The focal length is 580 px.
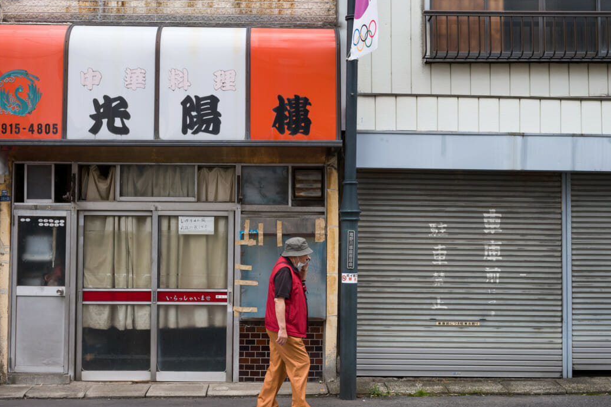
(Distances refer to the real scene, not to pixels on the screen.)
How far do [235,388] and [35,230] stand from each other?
3.35m

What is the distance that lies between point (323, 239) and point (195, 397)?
255 centimetres

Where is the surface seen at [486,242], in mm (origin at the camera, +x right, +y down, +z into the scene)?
(2470, 539, 7923)

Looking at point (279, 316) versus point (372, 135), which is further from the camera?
point (372, 135)

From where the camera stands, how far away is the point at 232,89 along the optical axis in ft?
23.4

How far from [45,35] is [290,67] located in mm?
3072

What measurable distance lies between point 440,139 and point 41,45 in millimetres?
5191

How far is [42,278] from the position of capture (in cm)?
752

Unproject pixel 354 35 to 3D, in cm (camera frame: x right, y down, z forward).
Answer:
(56, -193, 664)

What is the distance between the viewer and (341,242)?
6994mm

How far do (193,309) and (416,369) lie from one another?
10.2 ft

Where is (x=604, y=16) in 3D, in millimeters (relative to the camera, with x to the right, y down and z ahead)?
(4113, -2573, 8068)

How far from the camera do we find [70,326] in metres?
7.48

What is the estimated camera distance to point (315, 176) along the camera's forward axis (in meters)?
7.73

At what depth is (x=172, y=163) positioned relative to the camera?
25.2ft

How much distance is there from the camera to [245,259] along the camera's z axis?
7603mm

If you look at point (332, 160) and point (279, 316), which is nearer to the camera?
point (279, 316)

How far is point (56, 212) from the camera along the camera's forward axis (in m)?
7.54

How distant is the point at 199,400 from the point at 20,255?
3090 mm

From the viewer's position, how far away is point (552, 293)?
7.91 meters

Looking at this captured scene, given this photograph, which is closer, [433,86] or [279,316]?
[279,316]
